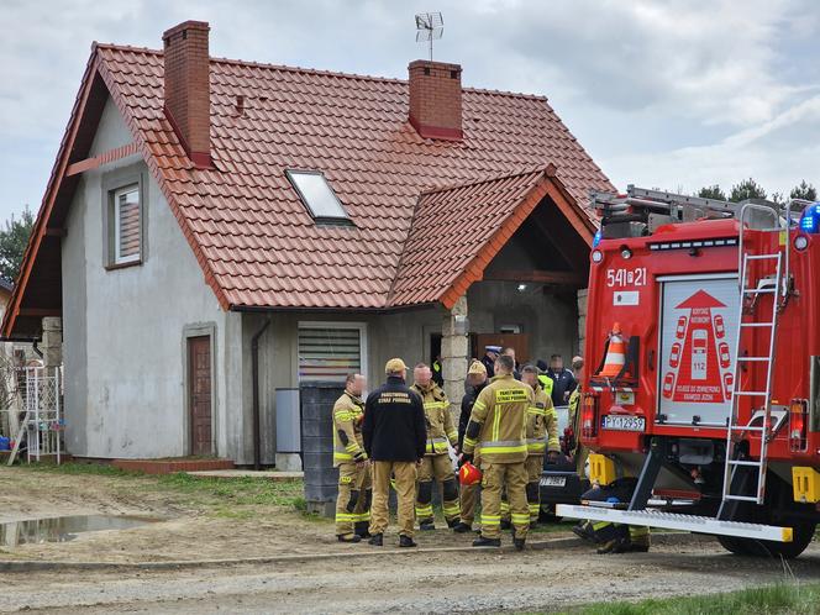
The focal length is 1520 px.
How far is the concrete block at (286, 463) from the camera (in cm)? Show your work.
Opposite edges: (275, 462), (302, 462)
Physical size ≈ 39.5 cm
Apparent size = 302 − 275 = 27 px
Depth = focal length × physical size ÷ apparent size = 1520 × 39.5 ÷ 27 = 2223.7 cm
